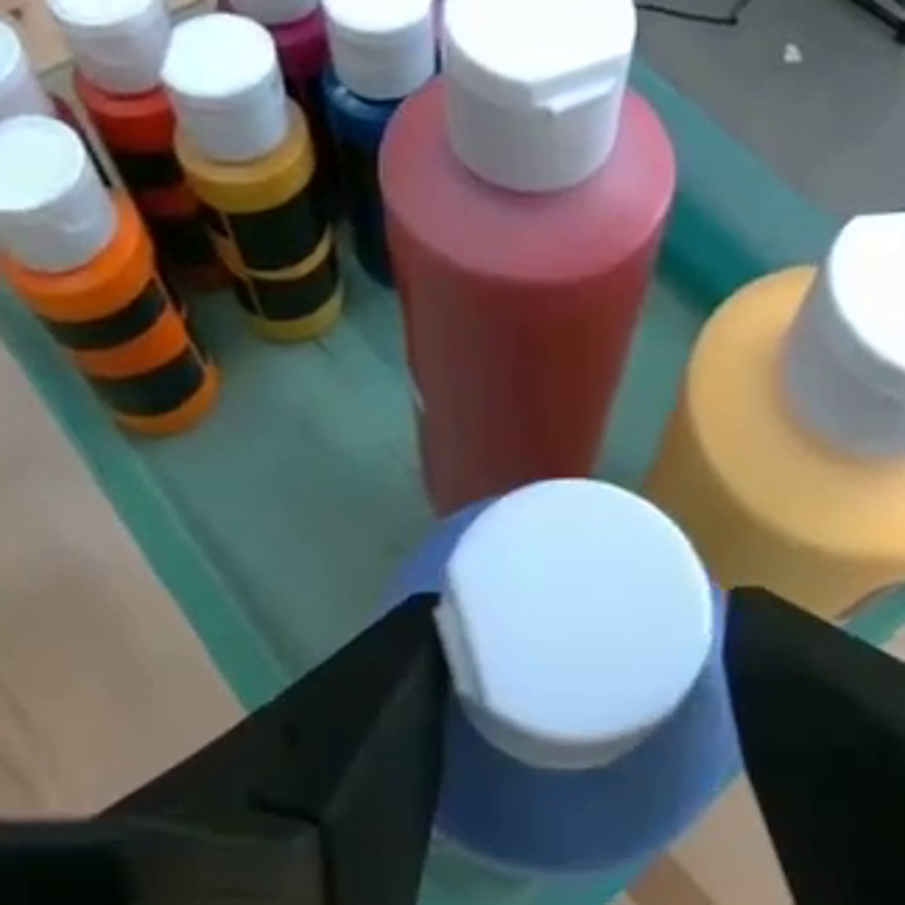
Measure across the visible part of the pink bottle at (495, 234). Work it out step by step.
Physical size ≈ 4.6 cm
Opposite edges: (391, 250), (670, 209)
Size in pixels = √((670 − 391)² + (250 − 209)²) = 282 px
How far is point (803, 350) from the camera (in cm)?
11.7
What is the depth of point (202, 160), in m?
0.220
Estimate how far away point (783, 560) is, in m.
0.128
